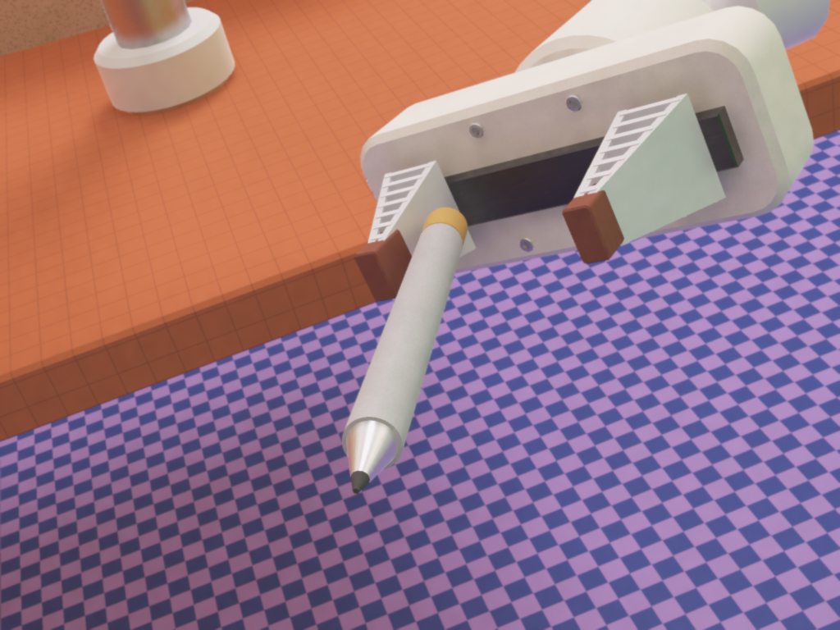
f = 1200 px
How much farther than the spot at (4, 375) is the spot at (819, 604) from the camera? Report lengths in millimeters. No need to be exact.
850 millimetres

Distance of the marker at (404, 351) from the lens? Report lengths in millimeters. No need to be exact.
267 millimetres

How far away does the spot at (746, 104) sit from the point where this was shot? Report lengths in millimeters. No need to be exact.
312 millimetres

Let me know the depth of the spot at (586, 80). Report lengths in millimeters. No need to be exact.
332 millimetres

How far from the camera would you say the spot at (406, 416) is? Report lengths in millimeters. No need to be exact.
248 millimetres

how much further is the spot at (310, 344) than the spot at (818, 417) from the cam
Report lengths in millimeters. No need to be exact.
413 millimetres

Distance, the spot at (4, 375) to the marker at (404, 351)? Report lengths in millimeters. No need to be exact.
277 millimetres

